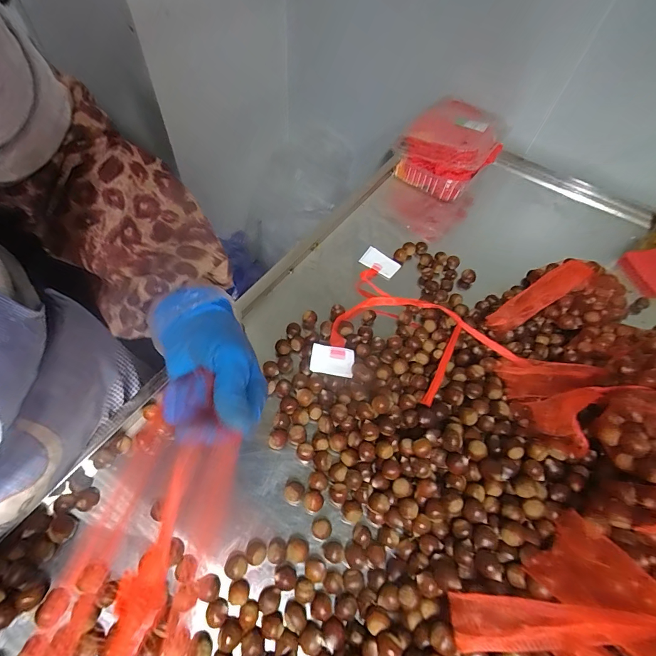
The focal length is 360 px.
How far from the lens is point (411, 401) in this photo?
0.462 meters

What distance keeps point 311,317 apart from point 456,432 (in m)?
0.256

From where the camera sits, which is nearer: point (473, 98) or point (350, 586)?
point (350, 586)

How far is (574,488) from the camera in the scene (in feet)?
1.238

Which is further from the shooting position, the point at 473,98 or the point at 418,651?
the point at 473,98

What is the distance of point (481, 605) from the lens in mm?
317

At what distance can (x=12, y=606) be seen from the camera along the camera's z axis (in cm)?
33.7

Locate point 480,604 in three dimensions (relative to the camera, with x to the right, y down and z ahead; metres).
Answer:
(0.134, 0.244, 0.318)

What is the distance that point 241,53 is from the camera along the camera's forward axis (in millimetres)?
989

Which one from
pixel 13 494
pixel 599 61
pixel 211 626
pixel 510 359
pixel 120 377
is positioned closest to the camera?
pixel 13 494

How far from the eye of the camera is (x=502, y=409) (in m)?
0.442

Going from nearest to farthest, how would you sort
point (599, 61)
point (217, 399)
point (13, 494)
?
point (217, 399), point (13, 494), point (599, 61)

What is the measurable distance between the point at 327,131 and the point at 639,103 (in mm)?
683

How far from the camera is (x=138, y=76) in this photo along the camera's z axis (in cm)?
65.6

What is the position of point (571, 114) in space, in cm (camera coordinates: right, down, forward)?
(48.1, -42.1, 71.0)

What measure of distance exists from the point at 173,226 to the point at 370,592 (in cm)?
40.3

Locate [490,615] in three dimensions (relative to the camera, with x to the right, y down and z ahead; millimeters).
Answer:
(140, 248, 310)

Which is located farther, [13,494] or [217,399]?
[13,494]

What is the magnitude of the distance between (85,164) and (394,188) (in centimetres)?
61.8

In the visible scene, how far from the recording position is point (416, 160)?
2.285ft

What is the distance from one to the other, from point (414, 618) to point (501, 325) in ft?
1.285

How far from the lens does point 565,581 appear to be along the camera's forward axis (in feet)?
1.040

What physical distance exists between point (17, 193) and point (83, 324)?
165 mm
